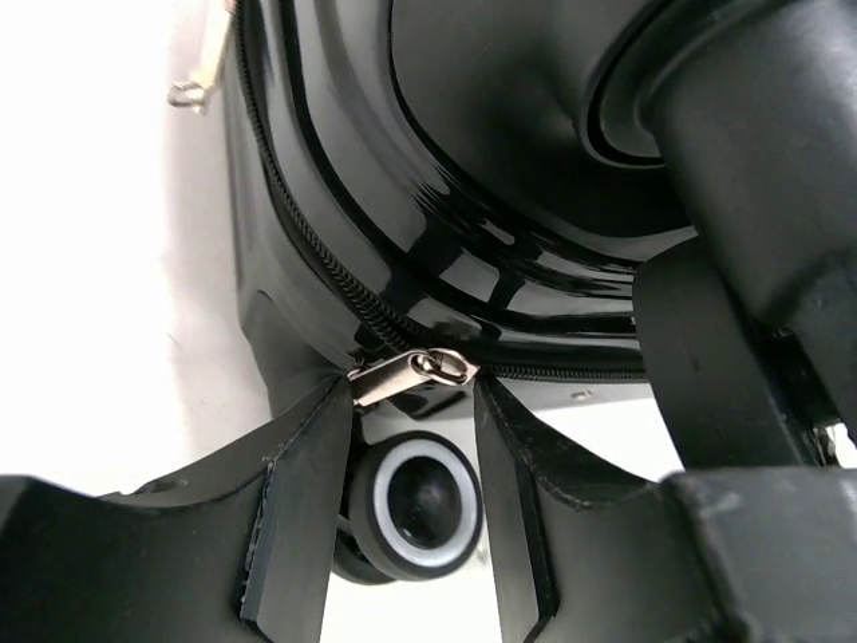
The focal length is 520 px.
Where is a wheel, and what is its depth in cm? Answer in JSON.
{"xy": [415, 498], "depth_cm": 20.7}
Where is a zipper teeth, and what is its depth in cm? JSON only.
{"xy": [382, 320], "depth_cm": 15.7}
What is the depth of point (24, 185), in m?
0.214
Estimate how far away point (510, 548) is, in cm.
8.1
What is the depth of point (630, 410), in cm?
33.2
